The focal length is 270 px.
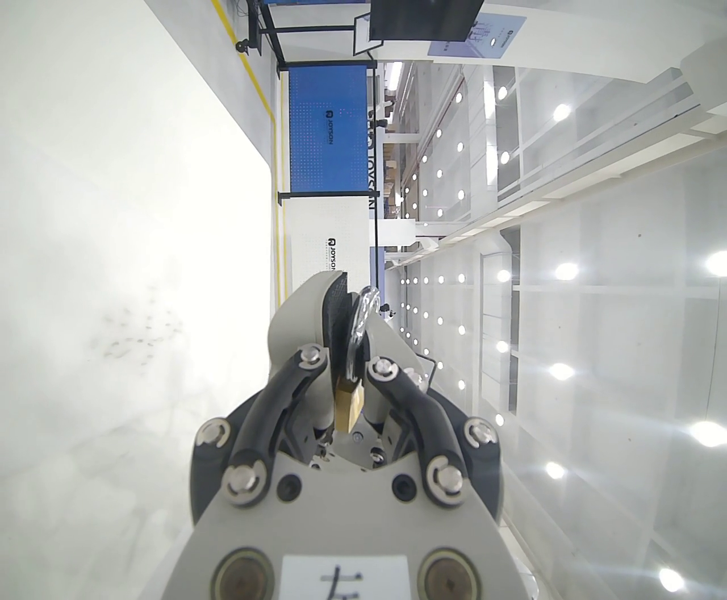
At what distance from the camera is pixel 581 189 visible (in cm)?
382.2

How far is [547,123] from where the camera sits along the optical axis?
152.41 inches

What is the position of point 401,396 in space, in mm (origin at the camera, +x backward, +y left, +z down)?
(-81, -15, 29)

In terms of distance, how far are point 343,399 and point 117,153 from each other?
279 mm

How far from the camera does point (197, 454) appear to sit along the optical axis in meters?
0.067

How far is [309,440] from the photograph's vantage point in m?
0.095

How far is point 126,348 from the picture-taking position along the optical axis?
24.1 centimetres

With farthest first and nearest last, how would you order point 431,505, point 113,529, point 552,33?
point 552,33 > point 113,529 > point 431,505

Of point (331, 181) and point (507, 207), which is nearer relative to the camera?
point (331, 181)

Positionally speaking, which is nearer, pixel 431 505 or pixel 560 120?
pixel 431 505

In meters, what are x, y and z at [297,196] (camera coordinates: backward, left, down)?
(-3.125, 0.646, -1.207)

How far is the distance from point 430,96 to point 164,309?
7024mm

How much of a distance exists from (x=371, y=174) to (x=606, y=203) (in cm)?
331.7

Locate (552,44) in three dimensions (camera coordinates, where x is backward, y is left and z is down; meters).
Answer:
(-2.562, -2.100, -2.698)

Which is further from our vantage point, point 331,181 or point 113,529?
point 331,181

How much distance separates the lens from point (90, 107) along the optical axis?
0.187m

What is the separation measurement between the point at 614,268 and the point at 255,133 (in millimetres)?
4629

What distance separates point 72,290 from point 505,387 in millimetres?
6111

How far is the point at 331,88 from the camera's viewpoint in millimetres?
2974

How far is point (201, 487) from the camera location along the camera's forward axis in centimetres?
6.2

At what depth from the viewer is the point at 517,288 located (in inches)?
198.18

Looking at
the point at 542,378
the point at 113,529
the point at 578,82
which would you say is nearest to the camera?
the point at 113,529

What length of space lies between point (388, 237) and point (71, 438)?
5920 mm
